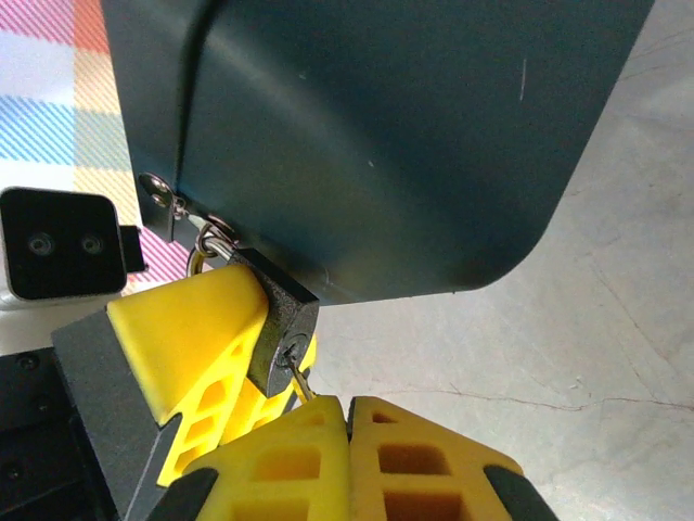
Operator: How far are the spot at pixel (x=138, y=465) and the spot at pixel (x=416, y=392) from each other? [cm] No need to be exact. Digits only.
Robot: 16
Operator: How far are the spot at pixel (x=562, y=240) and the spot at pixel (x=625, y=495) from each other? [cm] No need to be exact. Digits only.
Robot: 9
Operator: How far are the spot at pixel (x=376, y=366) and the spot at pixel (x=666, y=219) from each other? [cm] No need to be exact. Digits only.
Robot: 17
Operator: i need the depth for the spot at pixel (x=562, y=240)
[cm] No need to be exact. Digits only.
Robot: 17
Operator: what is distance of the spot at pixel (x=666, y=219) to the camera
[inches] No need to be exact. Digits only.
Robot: 5
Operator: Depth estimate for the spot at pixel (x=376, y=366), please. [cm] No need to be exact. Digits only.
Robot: 27
